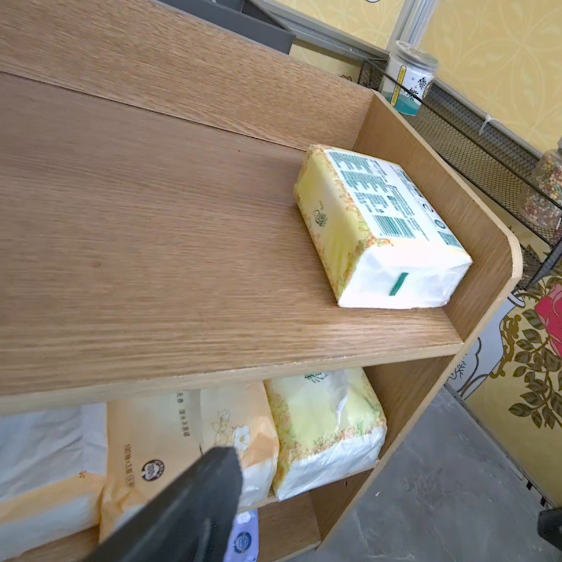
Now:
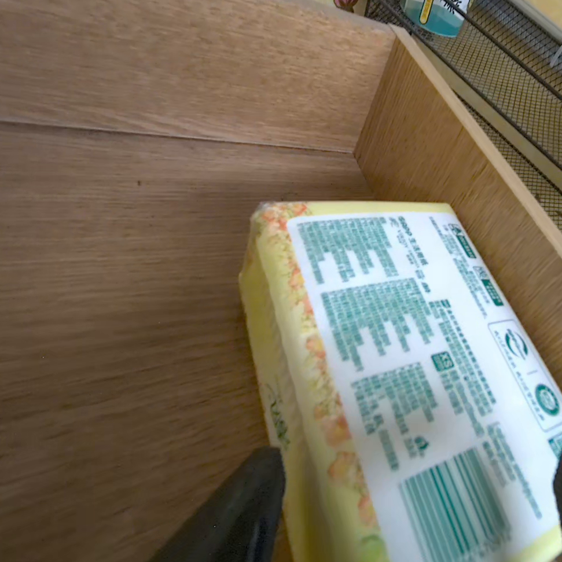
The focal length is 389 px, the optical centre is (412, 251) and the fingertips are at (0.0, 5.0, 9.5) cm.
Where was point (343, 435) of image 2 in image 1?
[351, 201]
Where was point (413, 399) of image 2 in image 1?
[378, 202]
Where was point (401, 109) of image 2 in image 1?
[376, 129]
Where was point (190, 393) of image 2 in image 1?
[274, 223]
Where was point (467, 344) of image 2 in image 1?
[403, 198]
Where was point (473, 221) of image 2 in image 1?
[411, 171]
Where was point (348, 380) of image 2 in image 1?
[352, 191]
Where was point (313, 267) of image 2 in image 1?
[336, 163]
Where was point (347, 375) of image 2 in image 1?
[352, 190]
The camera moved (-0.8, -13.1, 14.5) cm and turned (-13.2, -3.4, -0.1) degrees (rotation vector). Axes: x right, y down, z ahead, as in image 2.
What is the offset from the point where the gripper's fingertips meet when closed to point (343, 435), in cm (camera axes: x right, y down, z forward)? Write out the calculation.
Same point in image 1: (351, 201)
Lens distortion: small
With the camera's turn undone = (351, 201) rotated by (13.2, 3.4, 0.1) degrees = (372, 106)
Parallax in y = 106 - 435 = -329 px
Pixels from centre = 106 - 251 = -145 px
Depth = (focal length × move down - pixels from centre × move ahead) / parallax = (389 × (-13.1) - (-145) × 14.5) / (-329) = (-5095.9 - (-2102.5)) / (-329) = -2993.4 / (-329) = 9.1 cm
Right of the camera ≈ -1.6 cm
Down from the camera ≈ 4.1 cm
Offset = (right, down, depth) - fingertips = (-1.6, 4.1, 9.1) - (0.0, 5.0, 9.5) = (-1.6, -0.9, -0.4) cm
Between the fingers? maybe
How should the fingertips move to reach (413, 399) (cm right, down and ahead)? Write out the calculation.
Same point in image 1: (378, 202)
Lens distortion: small
With the camera's turn undone = (378, 202) rotated by (13.2, 3.4, 0.1) degrees = (400, 107)
Parallax in y = 107 - 399 = -292 px
Pixels from centre = 107 - 251 = -144 px
Depth = (focal length × move down - pixels from centre × move ahead) / parallax = (389 × (-13.1) - (-144) × 14.5) / (-292) = (-5095.9 - (-2088)) / (-292) = -3007.9 / (-292) = 10.3 cm
Right of the camera ≈ 0.0 cm
Down from the camera ≈ 3.7 cm
Offset = (right, down, depth) - fingertips = (0.0, 3.7, 10.3) - (0.0, 5.0, 9.5) = (0.0, -1.3, 0.8) cm
Between the fingers? maybe
